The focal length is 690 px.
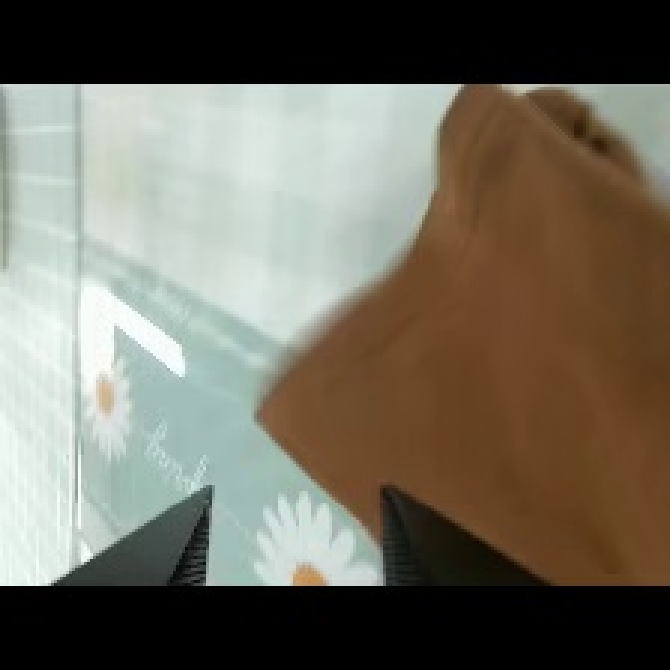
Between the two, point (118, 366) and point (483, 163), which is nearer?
point (483, 163)

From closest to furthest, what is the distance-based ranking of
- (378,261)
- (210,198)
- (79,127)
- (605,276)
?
(605,276), (378,261), (210,198), (79,127)

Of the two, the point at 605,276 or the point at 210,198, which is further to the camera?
the point at 210,198

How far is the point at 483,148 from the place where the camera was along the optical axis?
240mm

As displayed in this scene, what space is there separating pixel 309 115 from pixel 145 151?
189 mm

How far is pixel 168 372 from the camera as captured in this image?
0.484 m

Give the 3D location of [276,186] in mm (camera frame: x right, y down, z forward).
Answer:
(-7, -95, 352)

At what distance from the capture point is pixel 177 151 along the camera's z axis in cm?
43.6

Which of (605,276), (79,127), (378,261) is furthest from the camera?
(79,127)

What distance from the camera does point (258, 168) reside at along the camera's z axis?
1.193 feet

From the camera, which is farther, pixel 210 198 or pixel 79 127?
pixel 79 127

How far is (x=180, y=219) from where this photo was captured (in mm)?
443

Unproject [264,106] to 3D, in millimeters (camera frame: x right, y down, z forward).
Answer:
(-13, -137, 353)

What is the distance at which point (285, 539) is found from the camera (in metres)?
0.385

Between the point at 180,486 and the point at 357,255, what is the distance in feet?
0.822

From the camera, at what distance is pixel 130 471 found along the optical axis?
565 millimetres

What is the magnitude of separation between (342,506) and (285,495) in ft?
0.163

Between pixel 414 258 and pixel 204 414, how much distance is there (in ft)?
0.705

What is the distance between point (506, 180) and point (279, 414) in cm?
17.7

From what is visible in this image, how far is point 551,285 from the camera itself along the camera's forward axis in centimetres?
22.7

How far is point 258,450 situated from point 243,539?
6.7 cm

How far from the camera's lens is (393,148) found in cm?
28.1

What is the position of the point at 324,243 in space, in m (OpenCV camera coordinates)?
(0.016, -0.061, 0.325)
